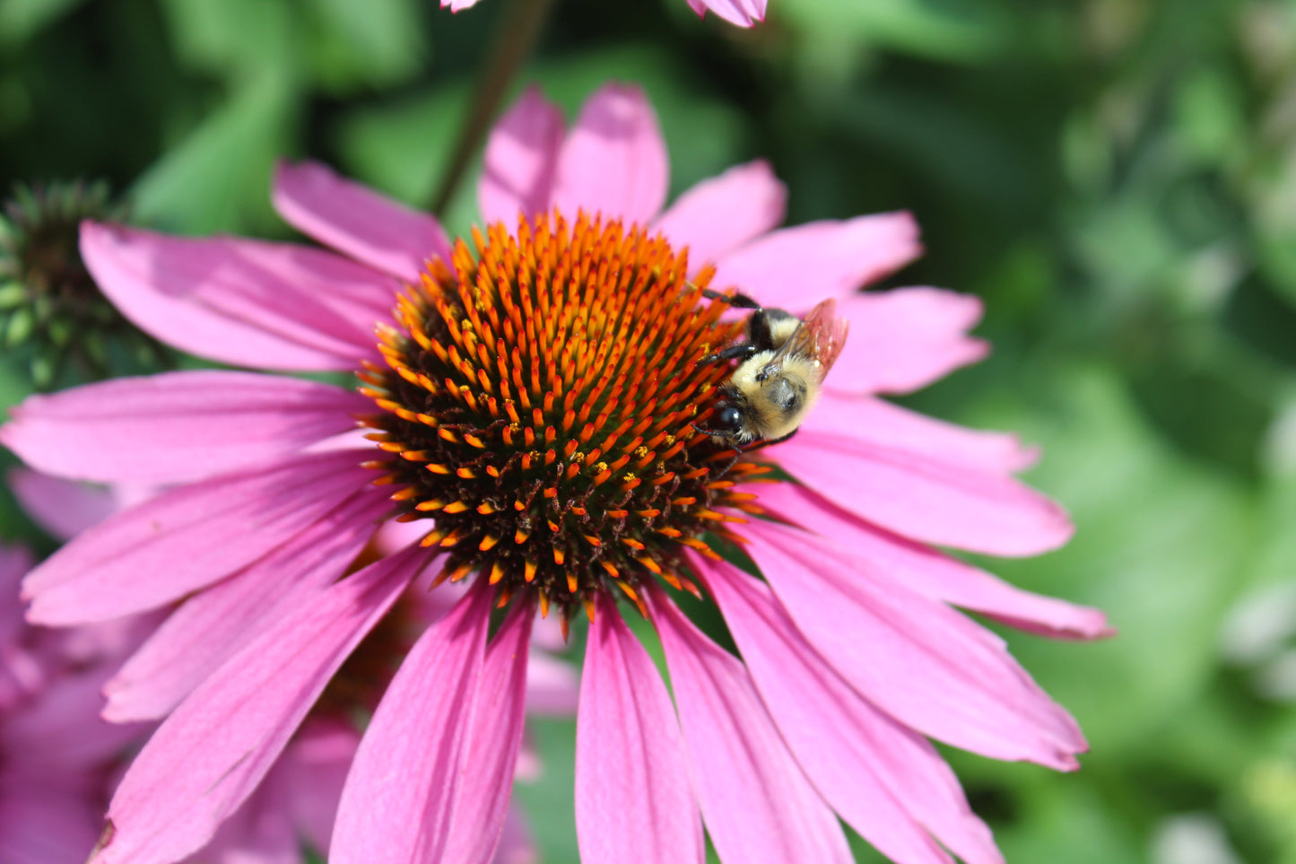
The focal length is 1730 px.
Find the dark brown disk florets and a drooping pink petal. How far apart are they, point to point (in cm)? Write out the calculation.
Dark brown disk florets: pixel (559, 410), depth ≈ 13.1 cm
Drooping pink petal: pixel (189, 538), depth ≈ 12.7 cm
Gap in the image plane ≈ 2.9 cm
Depth gap = 13.1 - 12.7 = 0.4 cm
Straight-line distance = √(gap in the image plane² + depth gap²) = √(2.9² + 0.4²) = 2.9 cm
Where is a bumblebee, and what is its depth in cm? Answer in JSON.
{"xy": [774, 371], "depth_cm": 13.3}
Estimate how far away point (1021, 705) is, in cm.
12.8
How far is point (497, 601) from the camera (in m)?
0.129
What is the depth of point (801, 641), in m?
0.131
